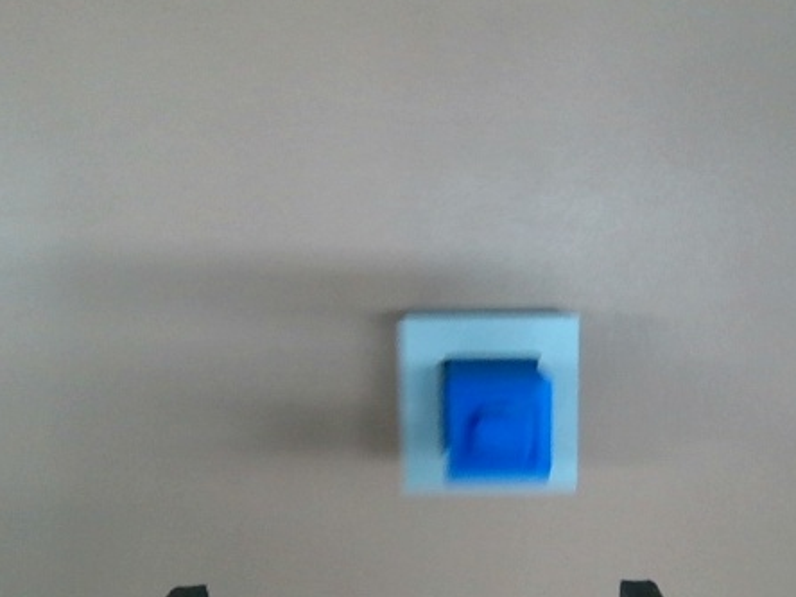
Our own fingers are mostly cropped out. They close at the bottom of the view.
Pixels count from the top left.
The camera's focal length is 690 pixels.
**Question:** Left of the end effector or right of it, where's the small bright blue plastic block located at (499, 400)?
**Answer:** right

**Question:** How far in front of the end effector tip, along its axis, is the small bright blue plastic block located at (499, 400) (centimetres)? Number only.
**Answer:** 18

